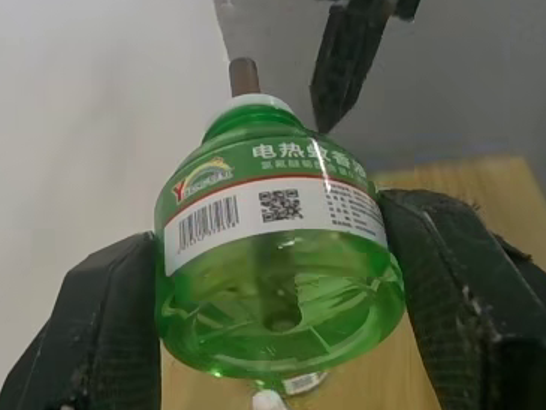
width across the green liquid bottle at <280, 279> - 1.8 inches
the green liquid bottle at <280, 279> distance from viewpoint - 3.6 inches
